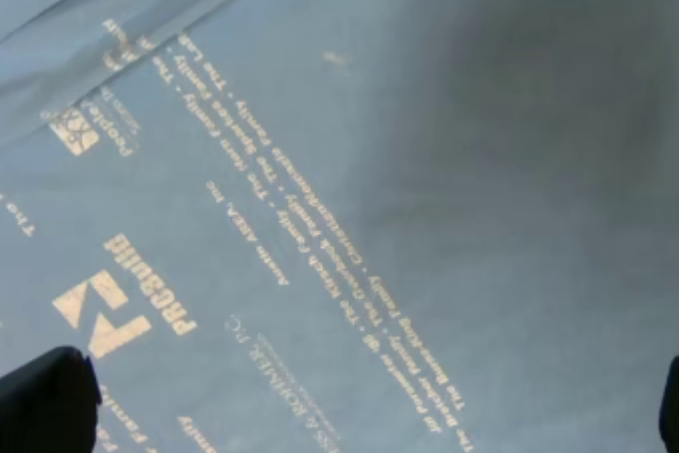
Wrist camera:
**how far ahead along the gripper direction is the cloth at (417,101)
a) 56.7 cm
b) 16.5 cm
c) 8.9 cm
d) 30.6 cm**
b

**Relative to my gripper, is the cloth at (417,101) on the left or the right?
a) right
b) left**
a

